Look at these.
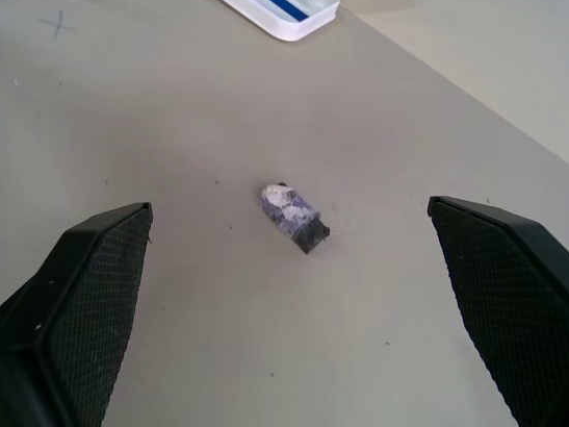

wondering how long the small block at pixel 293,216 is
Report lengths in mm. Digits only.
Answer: 42
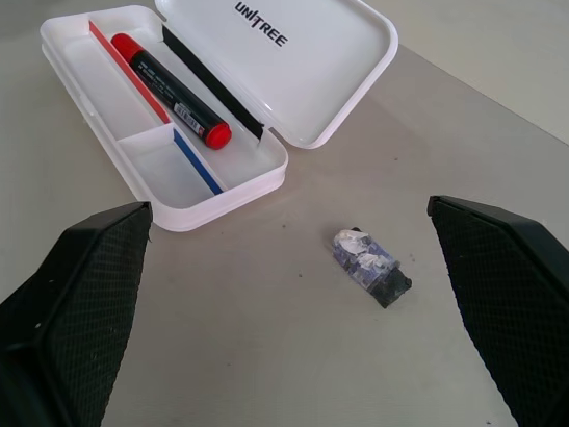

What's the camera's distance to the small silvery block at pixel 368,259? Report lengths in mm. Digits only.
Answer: 204
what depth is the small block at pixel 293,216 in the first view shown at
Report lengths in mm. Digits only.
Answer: 224
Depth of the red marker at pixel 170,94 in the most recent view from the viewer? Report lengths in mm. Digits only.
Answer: 266
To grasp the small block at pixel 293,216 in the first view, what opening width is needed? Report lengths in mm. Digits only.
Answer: 21
